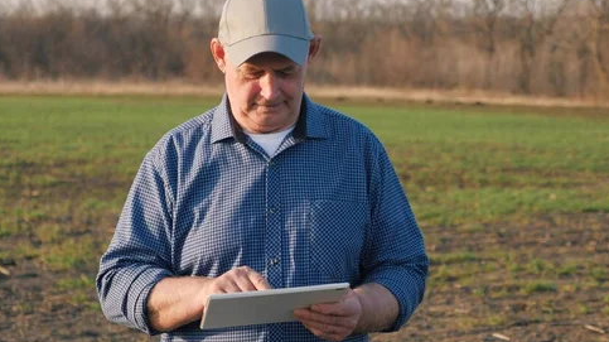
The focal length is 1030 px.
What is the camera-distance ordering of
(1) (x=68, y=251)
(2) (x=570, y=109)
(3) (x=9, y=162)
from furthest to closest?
(2) (x=570, y=109)
(3) (x=9, y=162)
(1) (x=68, y=251)

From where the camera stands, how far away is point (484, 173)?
1799 cm

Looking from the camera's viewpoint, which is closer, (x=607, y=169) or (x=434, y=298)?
(x=434, y=298)

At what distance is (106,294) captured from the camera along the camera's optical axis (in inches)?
109

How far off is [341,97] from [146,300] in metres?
49.8

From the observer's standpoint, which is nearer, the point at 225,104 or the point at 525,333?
the point at 225,104

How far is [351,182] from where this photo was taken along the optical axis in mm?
2723

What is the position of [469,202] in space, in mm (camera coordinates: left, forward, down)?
(-2245, 14027, 429)

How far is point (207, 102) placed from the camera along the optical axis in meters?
47.0

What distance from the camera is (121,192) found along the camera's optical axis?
48.6ft

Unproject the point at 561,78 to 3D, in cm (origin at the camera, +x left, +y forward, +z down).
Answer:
(-1576, 6336, -564)

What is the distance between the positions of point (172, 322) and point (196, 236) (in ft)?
0.76

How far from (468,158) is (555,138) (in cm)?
724

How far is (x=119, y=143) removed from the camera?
23034 mm

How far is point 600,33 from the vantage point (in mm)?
57591

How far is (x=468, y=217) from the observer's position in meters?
12.7

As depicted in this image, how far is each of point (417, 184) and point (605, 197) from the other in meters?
2.92

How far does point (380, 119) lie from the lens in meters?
35.6

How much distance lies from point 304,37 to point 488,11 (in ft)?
234

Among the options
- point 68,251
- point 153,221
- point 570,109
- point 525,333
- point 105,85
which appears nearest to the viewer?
point 153,221

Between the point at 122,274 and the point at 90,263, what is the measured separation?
7.02m

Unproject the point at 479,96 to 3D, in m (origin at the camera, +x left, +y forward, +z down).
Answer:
(-9.60, 56.57, -4.08)

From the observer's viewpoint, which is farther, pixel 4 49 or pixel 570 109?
pixel 4 49
